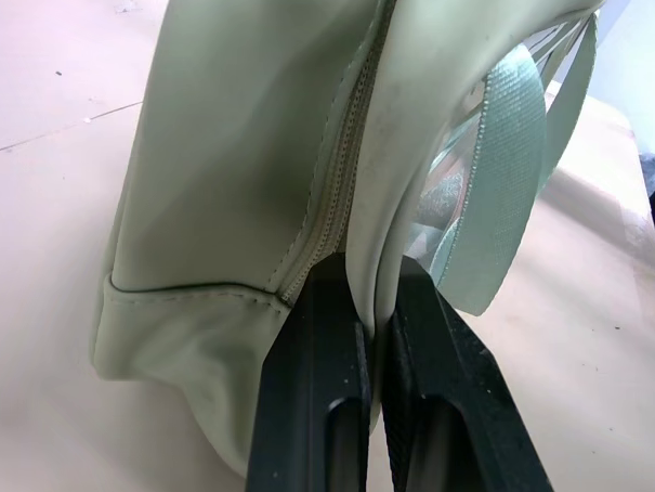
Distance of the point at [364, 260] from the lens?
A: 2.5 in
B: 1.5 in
A: 2.5 in
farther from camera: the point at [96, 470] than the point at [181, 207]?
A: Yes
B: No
A: Yes
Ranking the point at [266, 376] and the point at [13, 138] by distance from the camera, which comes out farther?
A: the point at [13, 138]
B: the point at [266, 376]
A: the point at [13, 138]
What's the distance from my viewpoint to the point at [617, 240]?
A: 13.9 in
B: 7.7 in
A: 13.9 in
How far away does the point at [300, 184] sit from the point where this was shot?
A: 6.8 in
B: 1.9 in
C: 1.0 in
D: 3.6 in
D: 3.6 in
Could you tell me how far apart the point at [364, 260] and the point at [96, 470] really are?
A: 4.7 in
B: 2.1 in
A: 4.7 in
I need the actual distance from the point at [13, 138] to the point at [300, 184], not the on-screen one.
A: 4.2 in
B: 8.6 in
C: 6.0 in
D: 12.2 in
B: 8.6 in
